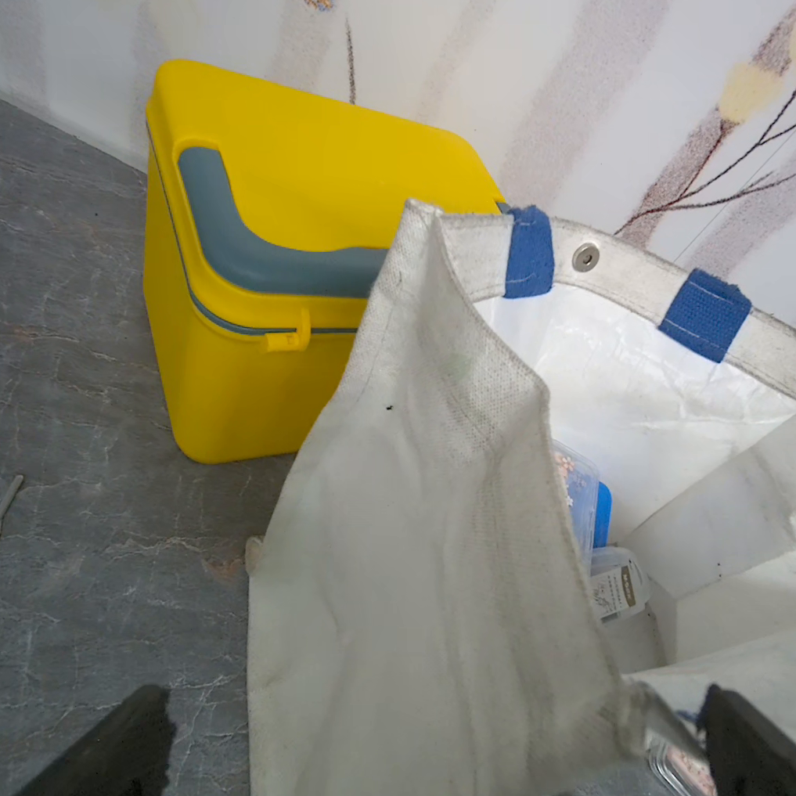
- Left or right: where is the yellow box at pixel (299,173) relative to the jaws?
= left
- Is the target, the canvas bag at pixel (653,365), left or right of where the fingers are?
= right
- As viewed from the wrist camera, by how much is the yellow box above or below the gripper's line in cm? Leave out the unit. Count up as positive.
= +7.0
- If we only count the gripper's forward direction, how far is the yellow box from the fingertips in cm? Leave out the unit.
= 21.6
- How far ahead of the fingertips, along the approach axis, is the canvas bag in cm? Leave out the unit.
= 21.7
